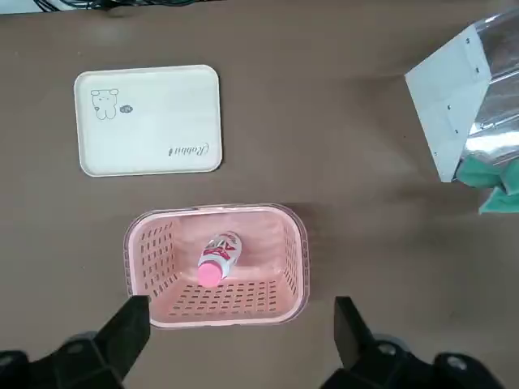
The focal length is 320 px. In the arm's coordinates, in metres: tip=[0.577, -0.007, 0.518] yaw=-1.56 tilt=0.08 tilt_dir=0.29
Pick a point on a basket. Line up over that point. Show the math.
Basket: at (299, 259)
Where the gripper would land: (266, 211)
Offset right in the image ≈ 0.055 m
Offset up in the image ≈ -0.062 m
Image right, in the arm's axes = (cos(yaw), sin(yaw)) = (cos(-1.56), sin(-1.56)) = (0.011, -1.000)
Image up, in the arm's axes = (-sin(yaw), cos(yaw)) = (1.000, 0.011)
Move = offset right × image right + offset up × image up = 0.055 × (0.011, -1.000) + (-0.062) × (1.000, 0.011) = (-0.061, -0.056) m
Goal = tip + move = (0.577, -0.007) + (-0.061, -0.056) = (0.516, -0.063) m
Length of the move = √((-0.061)² + (-0.056)²) = 0.083 m
Lined up already (within 0.02 m)? 0.083 ≥ 0.02, so no
